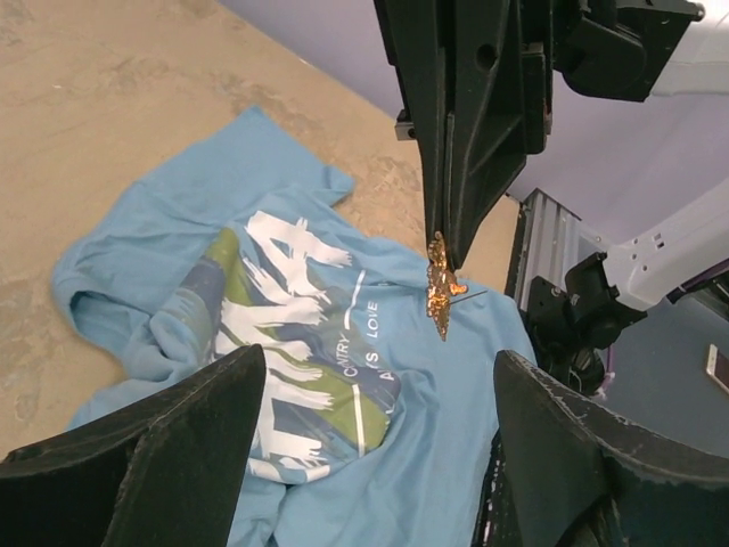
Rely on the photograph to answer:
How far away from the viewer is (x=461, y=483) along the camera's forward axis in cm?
47.7

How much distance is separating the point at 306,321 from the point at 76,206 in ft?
0.770

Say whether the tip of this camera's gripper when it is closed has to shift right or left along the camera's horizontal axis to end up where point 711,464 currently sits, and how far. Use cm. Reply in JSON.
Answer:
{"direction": "right", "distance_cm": 4.3}

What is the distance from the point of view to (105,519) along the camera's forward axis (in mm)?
71

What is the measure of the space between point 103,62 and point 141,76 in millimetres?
40

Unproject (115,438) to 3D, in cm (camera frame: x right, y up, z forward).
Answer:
(-4.0, -2.6, 8.2)

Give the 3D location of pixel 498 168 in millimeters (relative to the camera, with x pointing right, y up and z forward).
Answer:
(62, 49, 224)

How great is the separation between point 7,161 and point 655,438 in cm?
54.9

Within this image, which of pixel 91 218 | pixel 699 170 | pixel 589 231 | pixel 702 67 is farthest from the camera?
pixel 589 231

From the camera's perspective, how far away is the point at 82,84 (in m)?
0.543

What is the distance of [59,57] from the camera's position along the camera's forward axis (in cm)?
54.9

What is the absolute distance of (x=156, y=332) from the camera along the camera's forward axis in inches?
14.52

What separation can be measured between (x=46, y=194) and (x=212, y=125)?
19.6 cm

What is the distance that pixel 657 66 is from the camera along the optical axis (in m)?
0.275

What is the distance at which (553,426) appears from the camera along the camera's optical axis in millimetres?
89

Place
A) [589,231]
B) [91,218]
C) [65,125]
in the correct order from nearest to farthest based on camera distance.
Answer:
[91,218] < [65,125] < [589,231]

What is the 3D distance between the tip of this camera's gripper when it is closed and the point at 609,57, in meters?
0.228

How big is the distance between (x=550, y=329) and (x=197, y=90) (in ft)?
1.711

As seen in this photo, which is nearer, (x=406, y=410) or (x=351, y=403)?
(x=351, y=403)

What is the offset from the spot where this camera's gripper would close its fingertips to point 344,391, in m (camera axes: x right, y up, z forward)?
(-0.021, -0.080, 0.293)

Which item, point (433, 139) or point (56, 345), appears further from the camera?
point (56, 345)

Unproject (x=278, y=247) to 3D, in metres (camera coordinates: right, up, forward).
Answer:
(-0.089, 0.027, 0.526)

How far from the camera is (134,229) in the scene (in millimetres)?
473

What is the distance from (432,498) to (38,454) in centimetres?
43.7

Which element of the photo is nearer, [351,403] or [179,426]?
[179,426]

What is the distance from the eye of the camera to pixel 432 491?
458mm

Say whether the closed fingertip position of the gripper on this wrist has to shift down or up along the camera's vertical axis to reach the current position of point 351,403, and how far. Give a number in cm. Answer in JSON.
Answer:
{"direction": "down", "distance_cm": 9.1}
